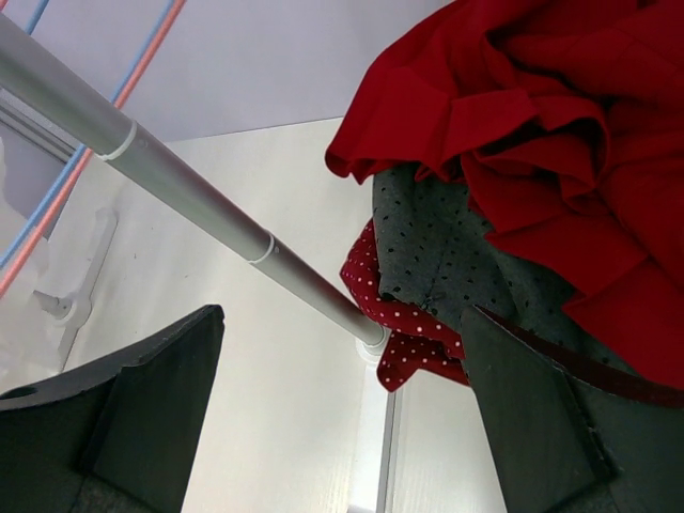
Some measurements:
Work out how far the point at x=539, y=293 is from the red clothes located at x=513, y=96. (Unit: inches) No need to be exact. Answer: 6 inches
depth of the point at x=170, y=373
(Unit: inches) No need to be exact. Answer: 4 inches
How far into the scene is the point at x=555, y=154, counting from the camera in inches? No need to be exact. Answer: 12 inches
